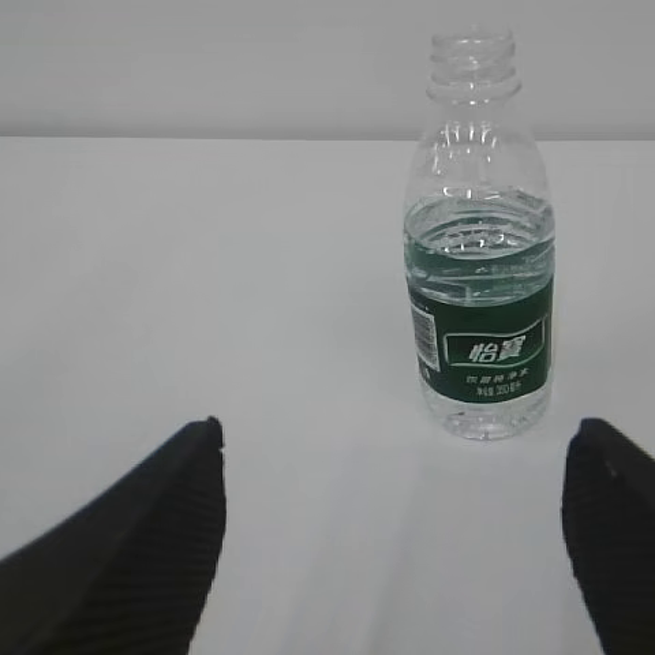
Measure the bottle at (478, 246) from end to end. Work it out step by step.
Real size ≈ 17.5 cm
Edge pixels: (478, 32), (478, 440)
Size in the image = 440 - 32 = 408 px
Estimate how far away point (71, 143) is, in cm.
66.1
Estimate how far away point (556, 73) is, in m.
0.54
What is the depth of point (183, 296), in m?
0.43
